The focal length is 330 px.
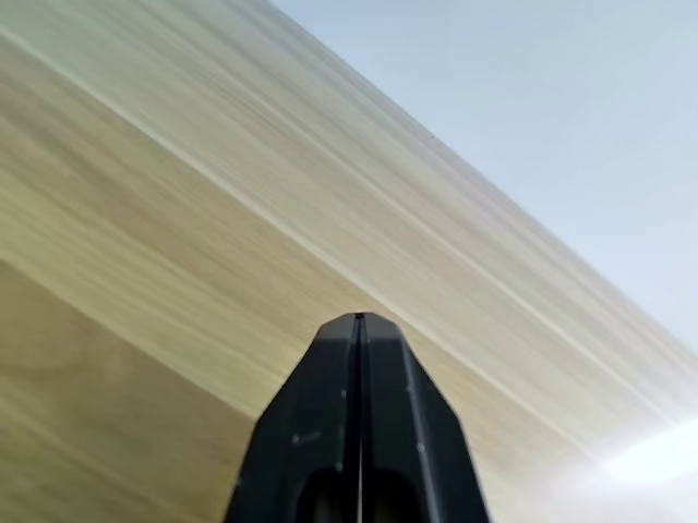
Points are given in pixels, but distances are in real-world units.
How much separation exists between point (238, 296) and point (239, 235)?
32 millimetres

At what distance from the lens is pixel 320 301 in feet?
0.449

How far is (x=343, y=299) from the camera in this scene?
5.71 inches

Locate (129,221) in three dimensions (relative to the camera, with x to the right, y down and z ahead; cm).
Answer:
(-8.0, -2.2, 11.7)

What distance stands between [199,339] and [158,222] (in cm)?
5.0

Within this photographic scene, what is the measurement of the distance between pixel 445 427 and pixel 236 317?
0.259ft

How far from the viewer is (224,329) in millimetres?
108

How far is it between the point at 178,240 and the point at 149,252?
1.1 centimetres

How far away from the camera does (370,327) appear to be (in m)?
0.082

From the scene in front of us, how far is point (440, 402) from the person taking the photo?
0.064 metres

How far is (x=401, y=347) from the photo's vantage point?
0.074 meters

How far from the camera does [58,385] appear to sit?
0.079 meters

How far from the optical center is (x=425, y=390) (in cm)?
6.5

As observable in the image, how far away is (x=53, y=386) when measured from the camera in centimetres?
7.9

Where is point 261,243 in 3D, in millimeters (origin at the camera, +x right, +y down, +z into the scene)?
(-40, -17, 141)

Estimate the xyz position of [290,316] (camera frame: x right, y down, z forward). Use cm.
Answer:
(-2.4, 1.2, 12.4)
